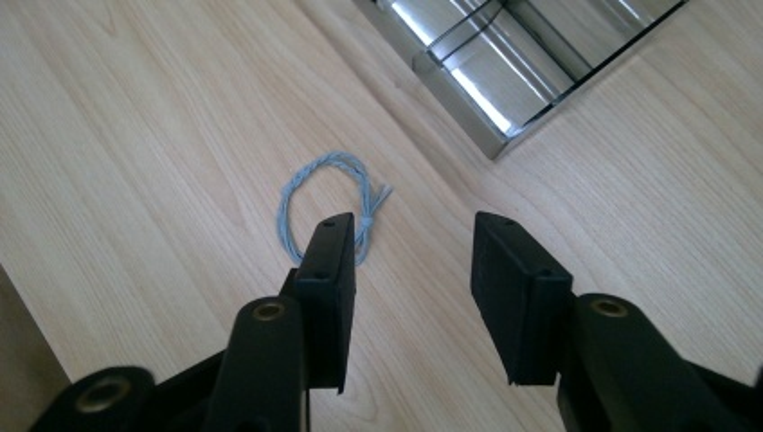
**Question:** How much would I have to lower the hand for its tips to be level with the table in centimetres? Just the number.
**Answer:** 8.9

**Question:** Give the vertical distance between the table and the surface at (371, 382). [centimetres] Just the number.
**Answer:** 0.0

